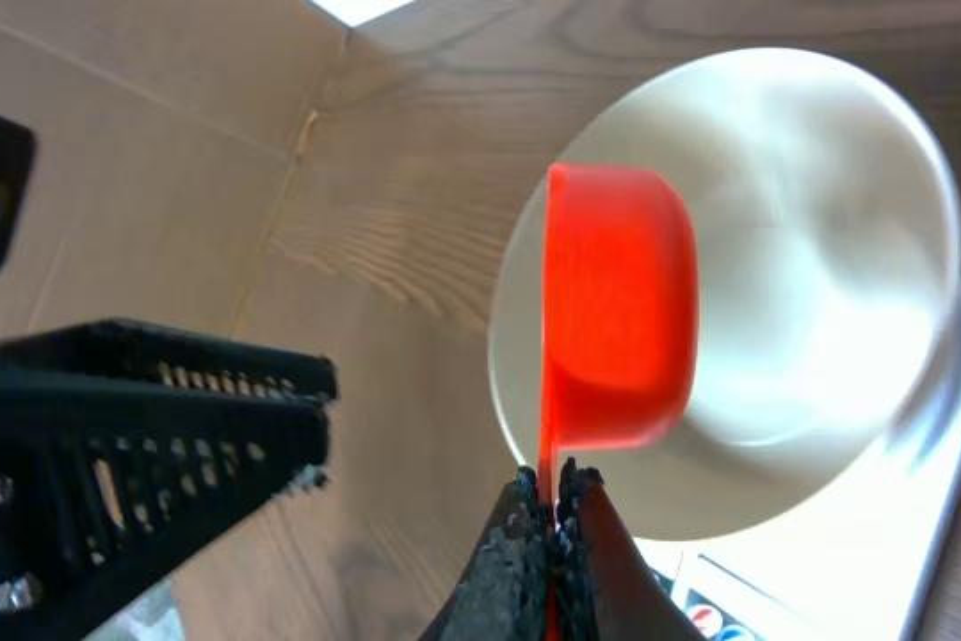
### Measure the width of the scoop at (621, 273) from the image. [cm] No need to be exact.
roughly 3 cm

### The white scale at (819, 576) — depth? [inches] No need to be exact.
roughly 8 in

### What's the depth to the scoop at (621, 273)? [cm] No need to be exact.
roughly 10 cm

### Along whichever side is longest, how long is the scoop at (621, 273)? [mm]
roughly 52 mm

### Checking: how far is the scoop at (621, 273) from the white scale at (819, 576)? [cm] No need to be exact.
roughly 17 cm

